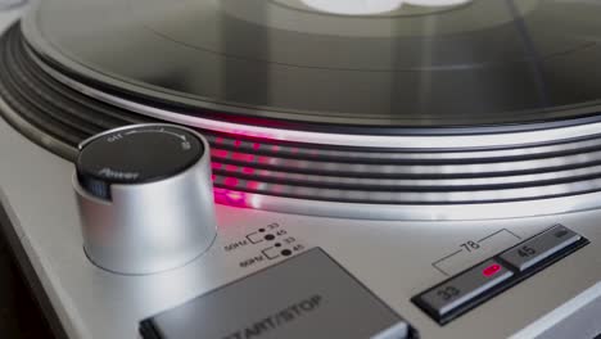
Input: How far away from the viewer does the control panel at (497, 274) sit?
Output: 0.210 m
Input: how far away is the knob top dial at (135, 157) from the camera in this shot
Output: 0.208 m
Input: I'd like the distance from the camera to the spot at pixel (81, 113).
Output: 0.257 m
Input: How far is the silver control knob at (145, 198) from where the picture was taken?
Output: 0.200 m
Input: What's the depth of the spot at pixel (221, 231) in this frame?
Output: 0.225 m
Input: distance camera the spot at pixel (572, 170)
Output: 0.232 m
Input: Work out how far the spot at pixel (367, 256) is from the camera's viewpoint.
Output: 0.219 m
